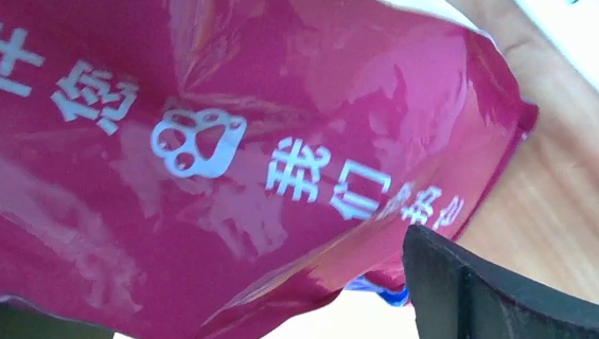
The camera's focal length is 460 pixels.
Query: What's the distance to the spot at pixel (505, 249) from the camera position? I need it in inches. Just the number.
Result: 8.4
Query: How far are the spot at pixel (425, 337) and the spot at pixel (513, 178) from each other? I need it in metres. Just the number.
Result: 0.118
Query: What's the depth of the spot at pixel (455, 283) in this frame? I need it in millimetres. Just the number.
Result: 103
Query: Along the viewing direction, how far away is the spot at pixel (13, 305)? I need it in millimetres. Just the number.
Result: 80
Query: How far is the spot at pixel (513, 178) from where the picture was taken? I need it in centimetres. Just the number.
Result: 21.4
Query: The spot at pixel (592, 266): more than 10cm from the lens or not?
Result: yes
